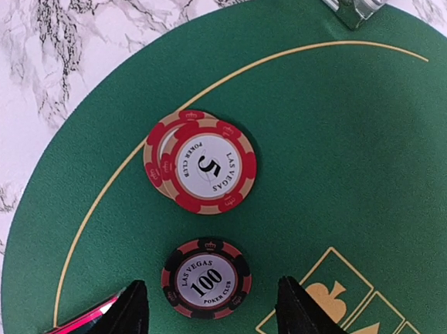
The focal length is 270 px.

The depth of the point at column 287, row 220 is 12 cm.
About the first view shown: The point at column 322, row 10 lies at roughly 13 cm from the camera.
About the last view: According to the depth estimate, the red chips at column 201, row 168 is 11 cm from the camera.
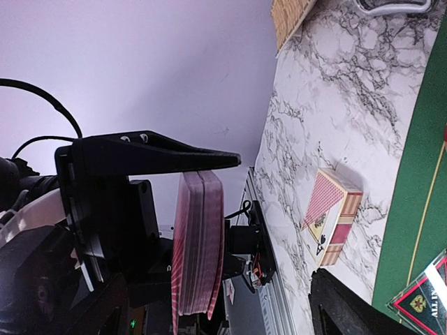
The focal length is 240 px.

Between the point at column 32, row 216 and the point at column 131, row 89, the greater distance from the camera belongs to the point at column 131, row 89.
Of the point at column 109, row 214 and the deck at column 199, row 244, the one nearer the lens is the deck at column 199, row 244.
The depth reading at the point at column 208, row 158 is 12 cm.
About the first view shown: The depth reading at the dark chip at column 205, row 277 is 11 cm.
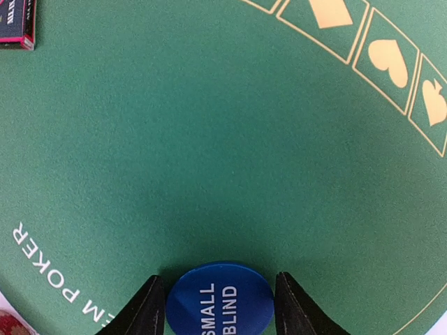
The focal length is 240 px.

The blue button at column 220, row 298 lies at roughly 9 cm from the camera.
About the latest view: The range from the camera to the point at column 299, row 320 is 6 cm.
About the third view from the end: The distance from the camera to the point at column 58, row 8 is 11 cm.
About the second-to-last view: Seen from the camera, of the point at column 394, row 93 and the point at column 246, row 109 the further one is the point at column 246, row 109.
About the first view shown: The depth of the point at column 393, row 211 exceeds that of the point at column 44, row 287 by 2 cm.
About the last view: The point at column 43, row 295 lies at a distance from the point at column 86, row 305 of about 3 cm.
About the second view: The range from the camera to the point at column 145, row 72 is 51 cm.
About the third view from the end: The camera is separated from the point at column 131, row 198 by 11 cm.
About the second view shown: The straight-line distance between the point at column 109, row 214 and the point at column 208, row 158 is 7 cm.
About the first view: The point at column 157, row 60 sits 12 cm from the camera.
